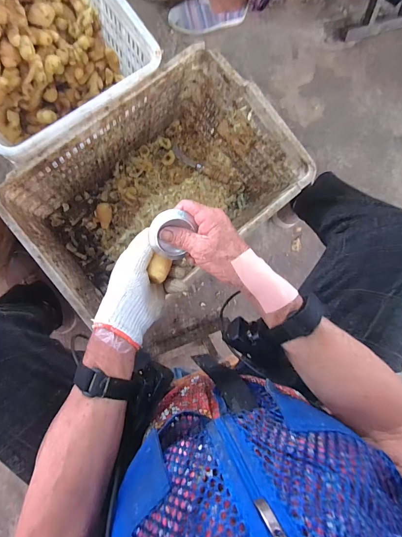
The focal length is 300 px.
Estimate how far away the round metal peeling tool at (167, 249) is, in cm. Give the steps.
Edge pixels: (179, 209), (158, 254)
Real size across the view ≈ 6.3 cm
Size in the image = √((179 - 158)² + (254 - 209)²) = 50 px
Depth = focal length · real size / size in the image = 300 · 6.3 / 50 = 37.8 cm
